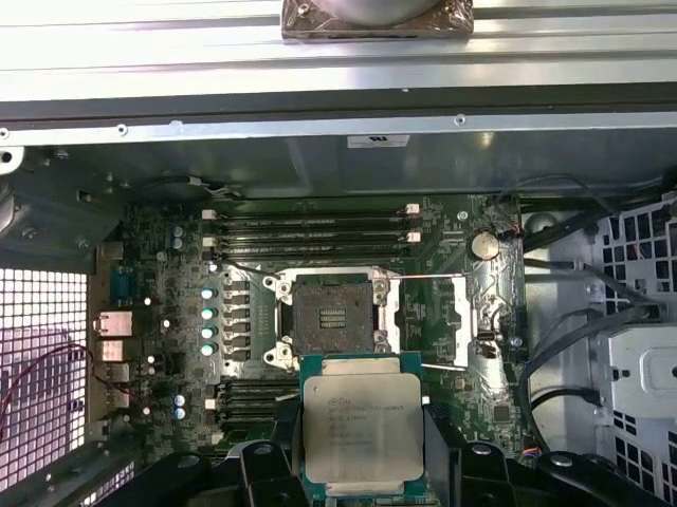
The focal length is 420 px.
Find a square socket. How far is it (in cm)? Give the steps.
Position in the image: (330, 318)
Opposite edges: (293, 319), (373, 317)
Size in pixels = √((373 − 293)² + (319 − 317)²) = 80 px
Physical size ≈ 5.9 cm
Distance = focal length × physical size / size in pixels = 420 × 5.9 / 80 = 31.0 cm
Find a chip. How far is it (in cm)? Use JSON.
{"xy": [362, 428], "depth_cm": 15.2}
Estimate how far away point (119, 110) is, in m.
0.17
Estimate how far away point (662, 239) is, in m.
0.26
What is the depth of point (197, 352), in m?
0.31
